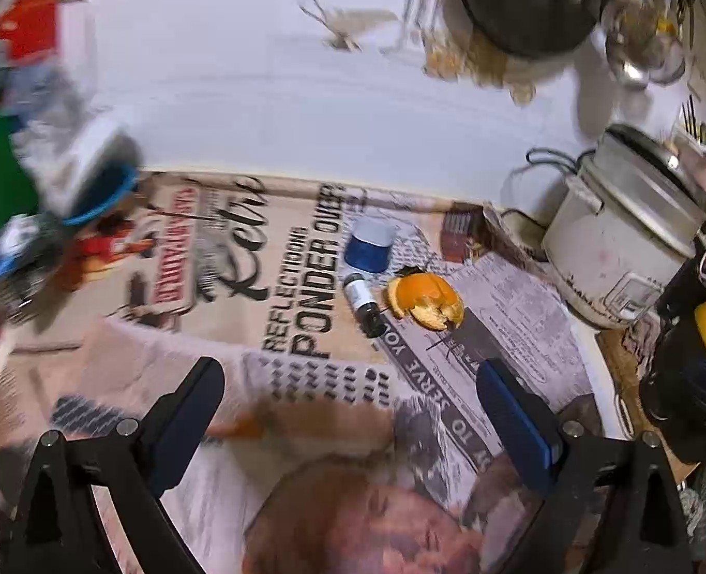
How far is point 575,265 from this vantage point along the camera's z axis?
388 millimetres

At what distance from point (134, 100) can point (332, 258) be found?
420 millimetres

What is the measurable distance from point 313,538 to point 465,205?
1.657 feet

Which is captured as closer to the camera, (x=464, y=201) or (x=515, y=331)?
(x=515, y=331)

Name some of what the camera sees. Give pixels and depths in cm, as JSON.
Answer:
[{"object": "small dark-capped bottle", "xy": [362, 304], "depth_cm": 34.3}, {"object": "blue cup", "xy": [370, 245], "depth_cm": 38.7}, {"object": "newspaper", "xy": [297, 275], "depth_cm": 38.8}, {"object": "orange peel", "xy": [426, 300], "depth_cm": 35.3}, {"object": "white tub", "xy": [94, 166], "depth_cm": 30.6}]

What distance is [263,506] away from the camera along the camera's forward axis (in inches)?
8.21

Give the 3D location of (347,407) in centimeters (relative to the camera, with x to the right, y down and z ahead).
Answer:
(-0.5, 11.3, 28.5)

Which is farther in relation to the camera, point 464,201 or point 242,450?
point 464,201

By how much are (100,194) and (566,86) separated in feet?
2.482

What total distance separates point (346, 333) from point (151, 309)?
228 mm

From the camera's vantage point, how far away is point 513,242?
1.436 feet

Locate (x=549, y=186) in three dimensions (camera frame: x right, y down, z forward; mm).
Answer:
(363, -181, 486)

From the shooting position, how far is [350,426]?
0.893 feet

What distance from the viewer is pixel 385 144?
446mm

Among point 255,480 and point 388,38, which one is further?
point 388,38

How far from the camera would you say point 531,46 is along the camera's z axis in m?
0.279

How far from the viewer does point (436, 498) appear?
0.232 metres

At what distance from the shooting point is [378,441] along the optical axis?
0.872 feet
